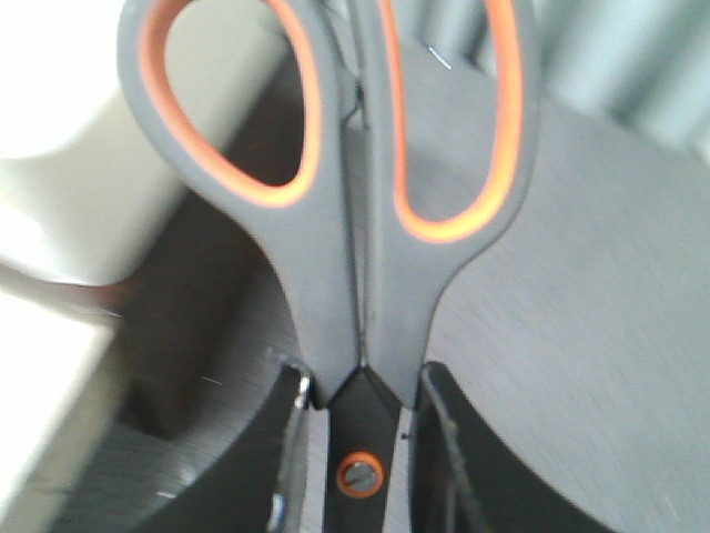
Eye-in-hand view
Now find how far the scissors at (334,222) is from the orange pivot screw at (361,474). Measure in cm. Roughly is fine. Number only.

5

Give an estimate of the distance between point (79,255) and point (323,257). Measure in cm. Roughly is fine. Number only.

16

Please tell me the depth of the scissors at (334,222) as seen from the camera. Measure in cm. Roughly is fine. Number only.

9

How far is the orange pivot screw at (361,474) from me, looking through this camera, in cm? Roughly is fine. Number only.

11

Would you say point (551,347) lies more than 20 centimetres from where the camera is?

Yes.

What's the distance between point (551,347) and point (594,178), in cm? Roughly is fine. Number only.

22

